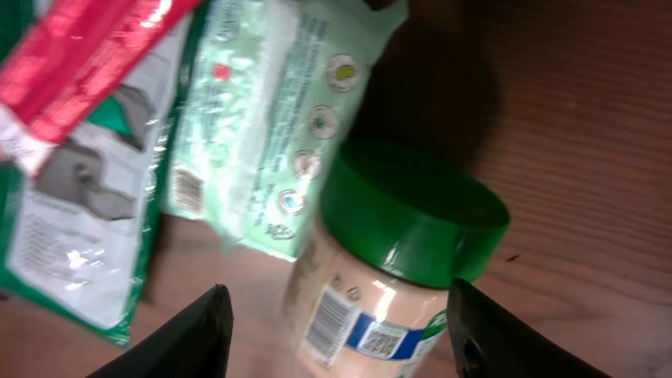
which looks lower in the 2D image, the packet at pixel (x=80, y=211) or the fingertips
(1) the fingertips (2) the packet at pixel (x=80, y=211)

(1)

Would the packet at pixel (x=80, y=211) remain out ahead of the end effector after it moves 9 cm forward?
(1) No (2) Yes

(1)

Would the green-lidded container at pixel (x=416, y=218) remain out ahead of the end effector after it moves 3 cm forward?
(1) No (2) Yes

(1)

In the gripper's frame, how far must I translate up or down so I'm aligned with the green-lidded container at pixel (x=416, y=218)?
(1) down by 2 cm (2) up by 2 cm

(2)

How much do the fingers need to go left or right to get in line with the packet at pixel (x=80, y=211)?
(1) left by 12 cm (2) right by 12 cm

(1)

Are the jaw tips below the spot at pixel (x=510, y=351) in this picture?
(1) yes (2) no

(2)

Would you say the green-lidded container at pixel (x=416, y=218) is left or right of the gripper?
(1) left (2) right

(2)

